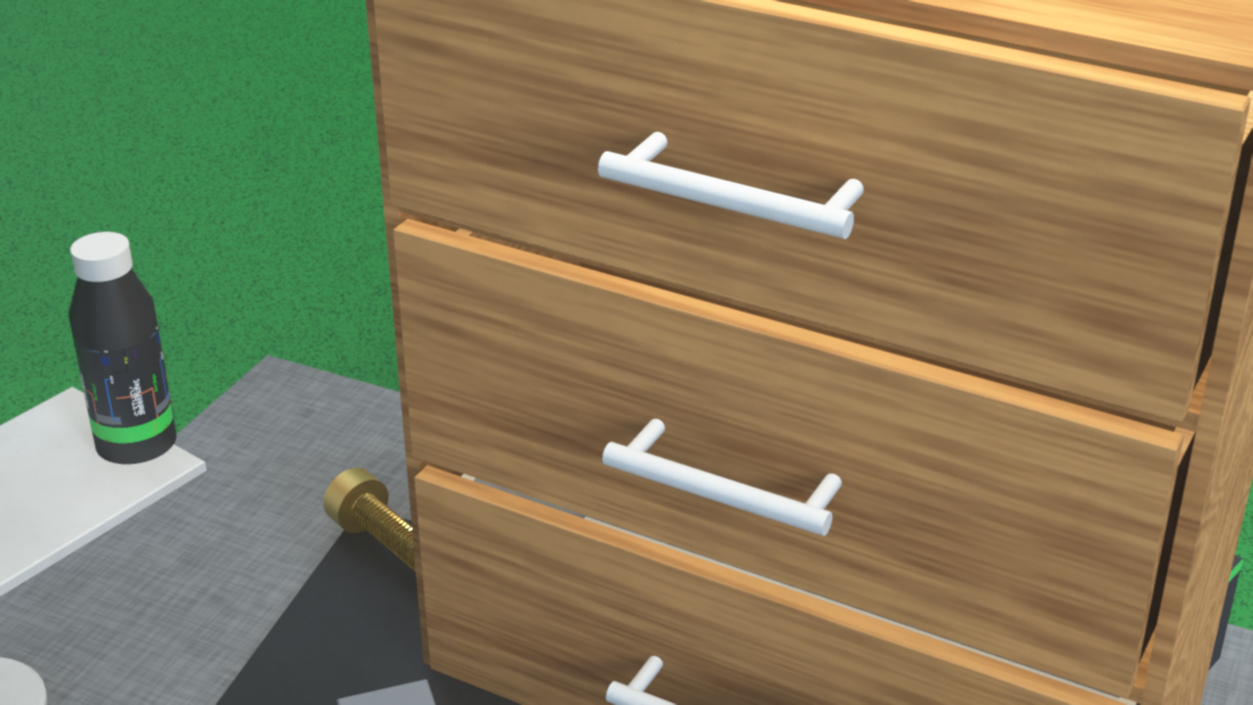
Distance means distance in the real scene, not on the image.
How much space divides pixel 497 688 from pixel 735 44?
0.44 meters

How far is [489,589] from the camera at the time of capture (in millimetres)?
995

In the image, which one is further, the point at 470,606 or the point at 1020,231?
the point at 470,606

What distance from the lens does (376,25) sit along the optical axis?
83.9 centimetres

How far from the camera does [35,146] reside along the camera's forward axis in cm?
309.3

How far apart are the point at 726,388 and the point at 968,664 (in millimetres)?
172

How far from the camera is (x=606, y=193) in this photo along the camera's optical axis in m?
0.82

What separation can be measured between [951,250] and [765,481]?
0.541 feet

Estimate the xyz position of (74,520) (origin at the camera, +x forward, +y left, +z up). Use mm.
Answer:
(990, 296, -90)

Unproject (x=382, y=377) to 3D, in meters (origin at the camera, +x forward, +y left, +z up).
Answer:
(2.511, 0.332, -0.034)

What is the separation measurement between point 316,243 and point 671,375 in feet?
6.66

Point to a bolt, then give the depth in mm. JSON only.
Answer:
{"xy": [368, 511], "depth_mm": 1151}

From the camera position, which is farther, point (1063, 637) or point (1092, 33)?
point (1063, 637)

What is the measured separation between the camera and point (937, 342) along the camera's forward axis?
774 mm

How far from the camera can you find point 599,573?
946 millimetres

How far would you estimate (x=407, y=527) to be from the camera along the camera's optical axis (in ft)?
3.73

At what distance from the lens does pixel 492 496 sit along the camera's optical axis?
0.96 metres

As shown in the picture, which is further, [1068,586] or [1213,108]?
[1068,586]
